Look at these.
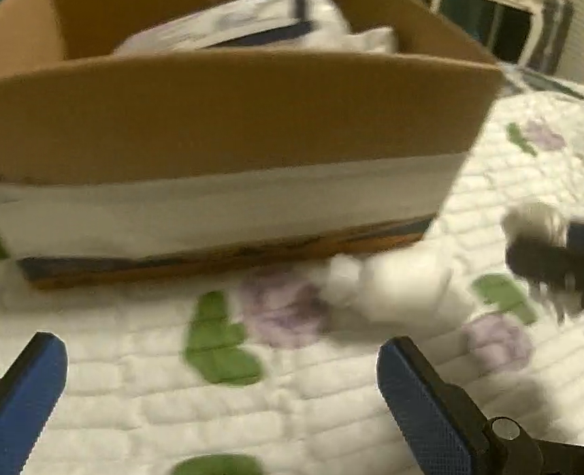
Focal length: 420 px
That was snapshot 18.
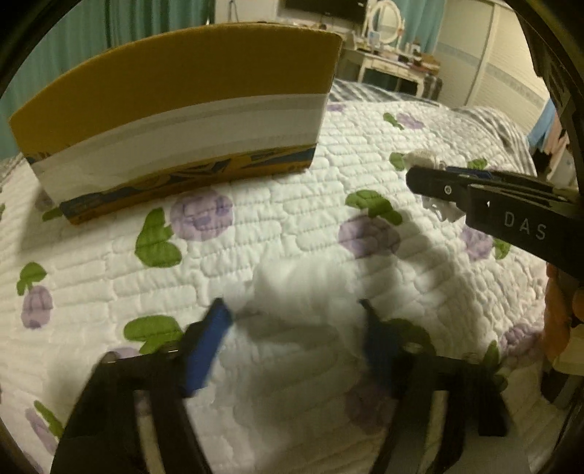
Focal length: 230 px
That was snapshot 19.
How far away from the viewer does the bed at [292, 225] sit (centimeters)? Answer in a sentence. From the viewpoint of this photo, the bed at [292, 225] is 15.1 centimetres away.
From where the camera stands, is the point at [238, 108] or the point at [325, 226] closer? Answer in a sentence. Looking at the point at [238, 108] and the point at [325, 226], the camera sits closer to the point at [238, 108].
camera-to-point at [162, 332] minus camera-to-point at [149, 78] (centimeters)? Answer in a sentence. Relative to the camera, the point at [162, 332] is deeper than the point at [149, 78] by 3.2 centimetres.
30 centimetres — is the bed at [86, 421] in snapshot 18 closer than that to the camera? Yes.
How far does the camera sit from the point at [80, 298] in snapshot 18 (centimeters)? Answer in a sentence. Seen from the camera, the point at [80, 298] in snapshot 18 lies at a depth of 17.5 centimetres.
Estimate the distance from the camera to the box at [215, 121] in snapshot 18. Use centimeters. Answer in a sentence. The box at [215, 121] in snapshot 18 has a depth from the camera of 12.8 centimetres.
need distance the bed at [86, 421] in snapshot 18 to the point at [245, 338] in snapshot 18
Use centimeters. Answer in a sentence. The real-world distance between the bed at [86, 421] in snapshot 18 and the point at [245, 338] in snapshot 18 is approximately 7.8 centimetres.
